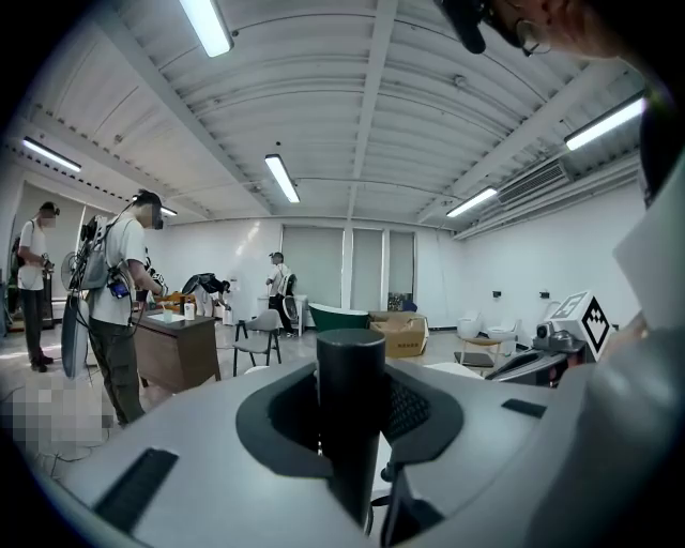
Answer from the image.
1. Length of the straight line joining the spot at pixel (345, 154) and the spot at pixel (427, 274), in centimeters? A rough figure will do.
That's roughly 326 cm.
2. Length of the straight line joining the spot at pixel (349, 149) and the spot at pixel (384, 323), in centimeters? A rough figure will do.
That's roughly 273 cm.
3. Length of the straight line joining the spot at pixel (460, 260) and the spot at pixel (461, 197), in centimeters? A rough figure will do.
That's roughly 202 cm.
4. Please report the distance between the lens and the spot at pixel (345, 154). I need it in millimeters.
Approximately 1927 mm.
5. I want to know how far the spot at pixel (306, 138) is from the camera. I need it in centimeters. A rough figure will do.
Approximately 163 cm.
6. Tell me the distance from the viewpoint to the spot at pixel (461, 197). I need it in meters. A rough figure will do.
The spot at pixel (461, 197) sits about 2.41 m away.
